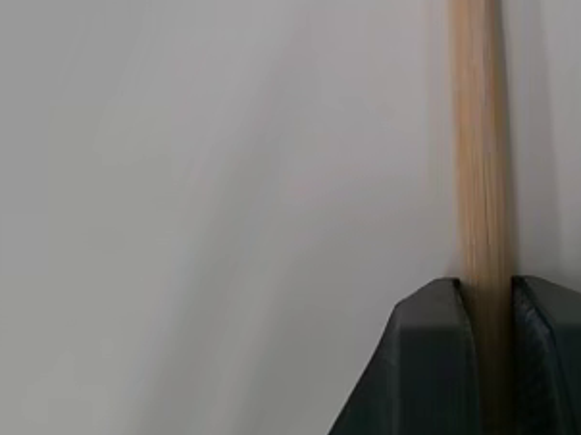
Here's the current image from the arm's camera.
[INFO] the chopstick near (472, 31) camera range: 106 mm
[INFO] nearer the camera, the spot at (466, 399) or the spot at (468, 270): the spot at (466, 399)
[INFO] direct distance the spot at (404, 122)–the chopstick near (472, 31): 16 mm
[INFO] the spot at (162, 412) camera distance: 103 mm
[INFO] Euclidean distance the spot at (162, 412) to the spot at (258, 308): 18 mm
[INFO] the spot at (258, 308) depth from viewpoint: 105 mm
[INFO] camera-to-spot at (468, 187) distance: 100 mm
